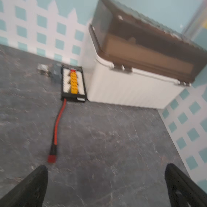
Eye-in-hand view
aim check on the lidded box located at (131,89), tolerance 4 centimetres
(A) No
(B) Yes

A

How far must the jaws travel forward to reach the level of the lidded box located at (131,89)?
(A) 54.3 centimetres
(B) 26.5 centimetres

B

